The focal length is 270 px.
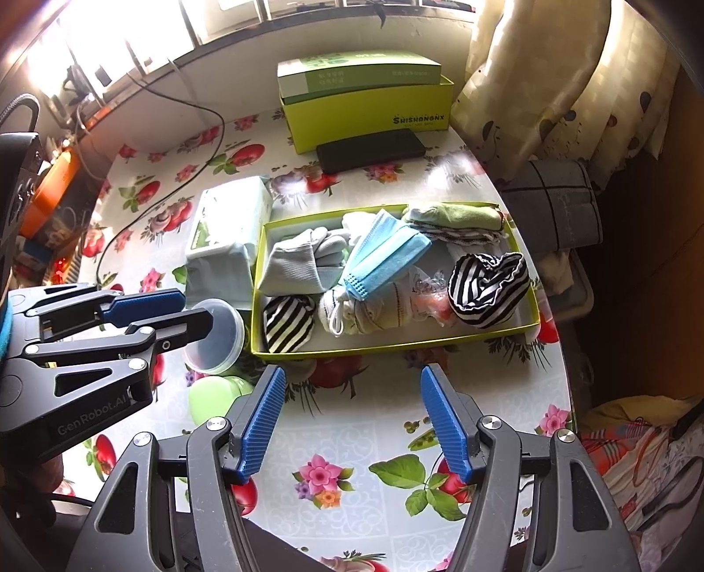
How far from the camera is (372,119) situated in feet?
1.195

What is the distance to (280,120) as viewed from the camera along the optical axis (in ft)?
1.513

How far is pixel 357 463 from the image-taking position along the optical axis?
22.2cm

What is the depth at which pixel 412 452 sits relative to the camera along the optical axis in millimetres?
221

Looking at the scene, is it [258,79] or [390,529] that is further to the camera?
[258,79]

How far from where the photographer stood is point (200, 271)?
261mm

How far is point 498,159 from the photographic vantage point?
423mm

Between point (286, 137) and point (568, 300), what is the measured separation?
784 mm

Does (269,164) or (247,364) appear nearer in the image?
(247,364)

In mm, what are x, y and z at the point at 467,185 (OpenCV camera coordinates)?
(166, -162, 339)

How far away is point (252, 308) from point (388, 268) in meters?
0.138

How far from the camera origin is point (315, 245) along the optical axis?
0.823 feet

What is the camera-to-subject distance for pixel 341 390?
0.824 ft

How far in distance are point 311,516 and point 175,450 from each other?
215mm

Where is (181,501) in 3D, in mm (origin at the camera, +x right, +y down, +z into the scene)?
(-205, 243, 207)

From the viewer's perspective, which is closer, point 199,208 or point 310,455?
point 310,455

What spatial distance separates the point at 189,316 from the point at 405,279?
0.602ft

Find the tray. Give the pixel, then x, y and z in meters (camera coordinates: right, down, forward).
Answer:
(395, 345), at (0.038, 0.040, 0.228)
